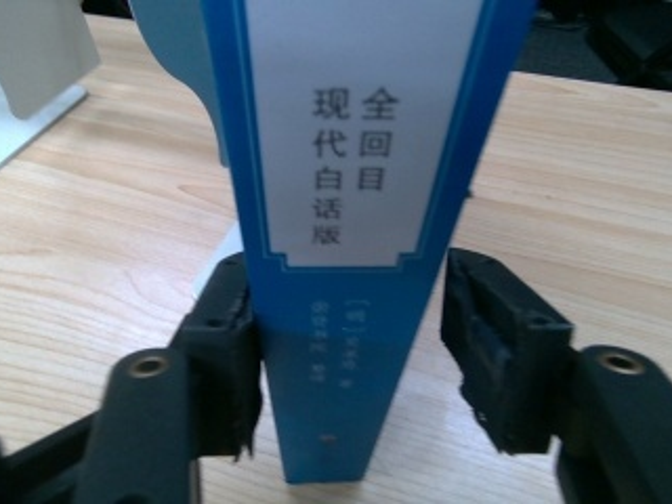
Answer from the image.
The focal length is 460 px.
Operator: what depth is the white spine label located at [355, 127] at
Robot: About 5.7cm from the camera.
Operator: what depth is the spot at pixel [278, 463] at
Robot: About 16.1cm from the camera.
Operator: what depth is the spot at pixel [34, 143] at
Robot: About 27.4cm from the camera.
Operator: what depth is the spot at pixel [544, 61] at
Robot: About 156.4cm from the camera.
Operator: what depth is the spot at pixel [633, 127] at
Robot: About 29.3cm from the camera.
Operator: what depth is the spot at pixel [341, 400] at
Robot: About 9.0cm from the camera.
